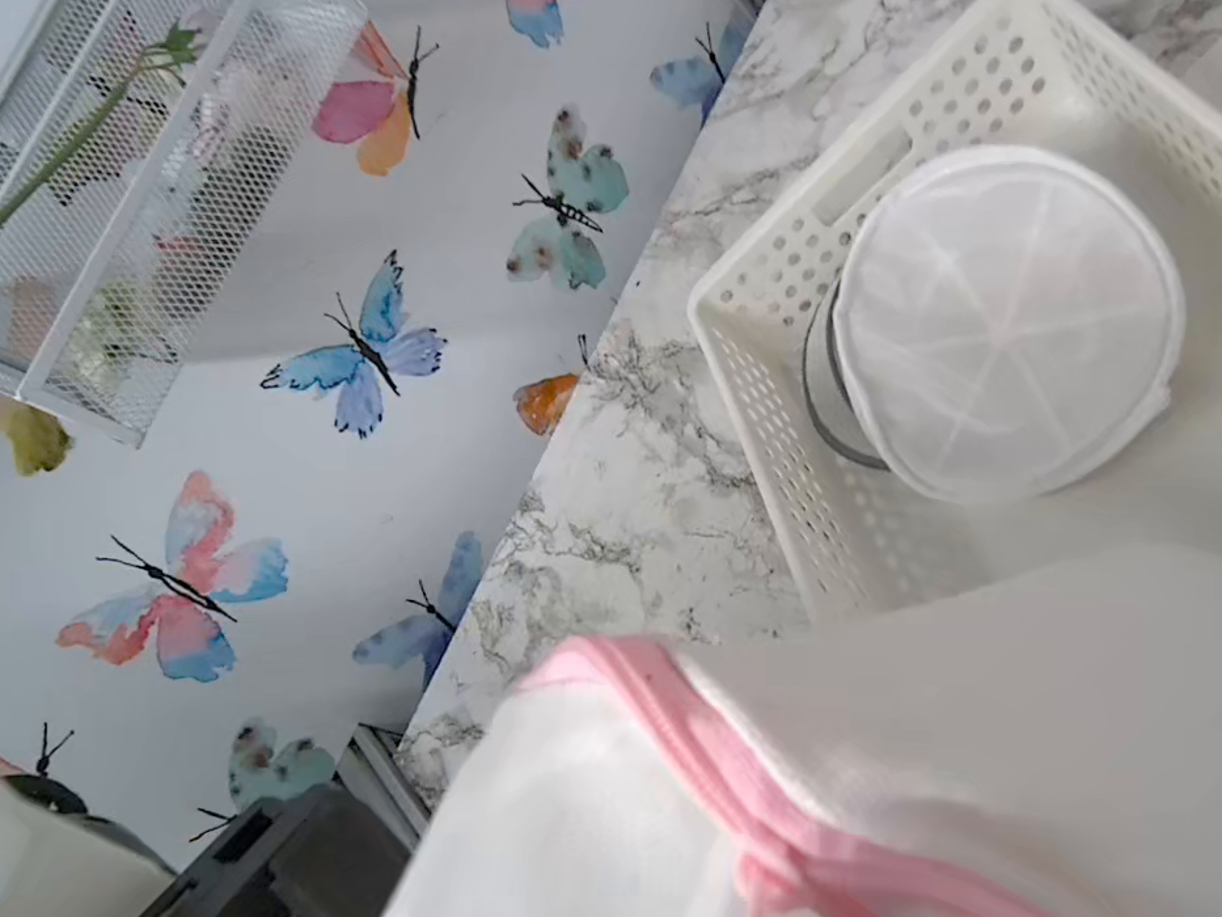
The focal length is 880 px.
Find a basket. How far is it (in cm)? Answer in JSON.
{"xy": [160, 199], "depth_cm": 45.7}
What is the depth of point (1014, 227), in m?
0.414
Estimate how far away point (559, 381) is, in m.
0.825
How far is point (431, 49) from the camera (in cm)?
69.0
